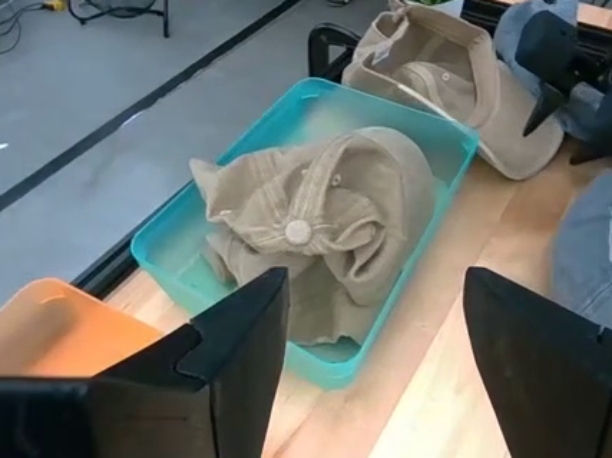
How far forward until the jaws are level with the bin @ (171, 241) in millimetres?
approximately 249 mm
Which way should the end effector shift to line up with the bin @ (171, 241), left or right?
left
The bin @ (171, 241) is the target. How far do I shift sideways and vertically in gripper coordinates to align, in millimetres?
left: 136 mm, down: 98 mm
